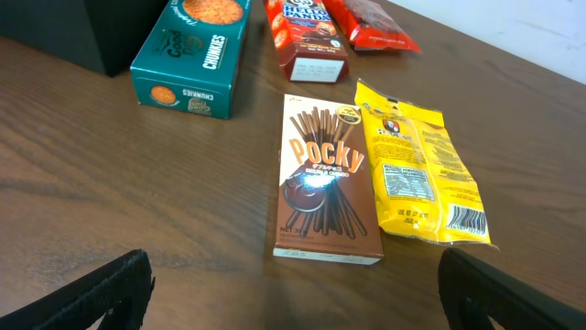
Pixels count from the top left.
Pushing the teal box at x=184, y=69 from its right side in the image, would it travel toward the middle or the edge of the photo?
The edge.

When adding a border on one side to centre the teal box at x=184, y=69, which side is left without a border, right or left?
Right.

